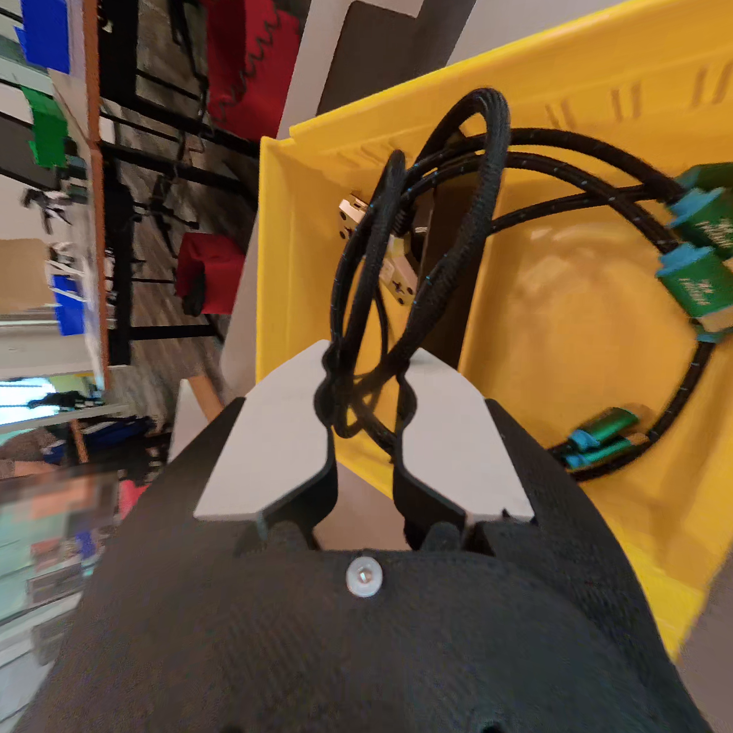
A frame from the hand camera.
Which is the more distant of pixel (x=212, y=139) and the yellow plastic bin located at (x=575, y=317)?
pixel (x=212, y=139)
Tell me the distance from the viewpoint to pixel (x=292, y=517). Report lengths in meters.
0.068
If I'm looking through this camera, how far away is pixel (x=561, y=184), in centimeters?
18.7
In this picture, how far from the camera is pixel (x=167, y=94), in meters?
2.312
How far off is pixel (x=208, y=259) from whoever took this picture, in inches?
66.2
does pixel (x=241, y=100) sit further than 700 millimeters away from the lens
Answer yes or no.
yes
